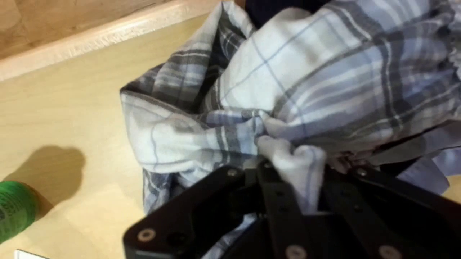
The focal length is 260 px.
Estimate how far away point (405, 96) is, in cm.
14.7
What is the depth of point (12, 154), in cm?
32.9
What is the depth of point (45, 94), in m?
0.304
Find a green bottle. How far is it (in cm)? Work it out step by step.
Location: (16, 210)
Opposite edges: (19, 182), (19, 233)
Size in the image = 233 - 182 = 51 px
Real size ≈ 6.0 cm
Distance from the camera = focal length · real size / size in the image = 260 · 6.0 / 51 = 30.6 cm
